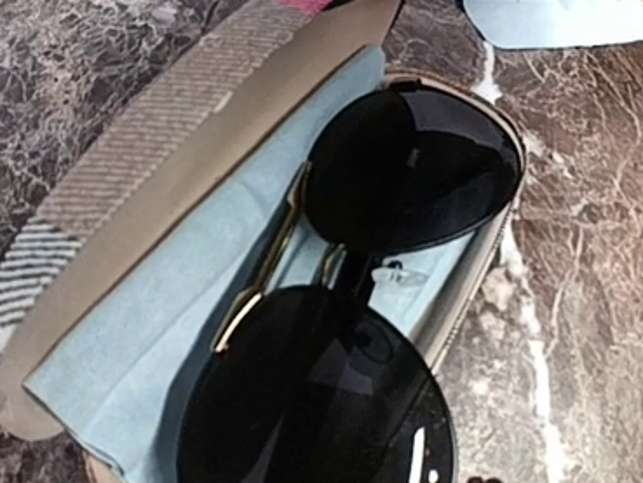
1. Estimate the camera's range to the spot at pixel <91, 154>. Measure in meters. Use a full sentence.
The depth of the spot at pixel <91, 154> is 0.08 meters.
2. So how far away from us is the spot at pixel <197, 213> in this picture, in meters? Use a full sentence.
Relative to the camera, the spot at pixel <197, 213> sits at a depth of 0.13 meters.
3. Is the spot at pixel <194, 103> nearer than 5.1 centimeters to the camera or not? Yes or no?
No
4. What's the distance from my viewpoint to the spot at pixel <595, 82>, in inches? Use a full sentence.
The camera is separated from the spot at pixel <595, 82> by 10 inches.
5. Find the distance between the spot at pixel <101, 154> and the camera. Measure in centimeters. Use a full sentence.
The spot at pixel <101, 154> lies at roughly 8 centimeters from the camera.
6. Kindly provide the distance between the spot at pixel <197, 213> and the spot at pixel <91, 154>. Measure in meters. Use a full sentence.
In the real scene, the spot at pixel <197, 213> and the spot at pixel <91, 154> are separated by 0.05 meters, point to point.
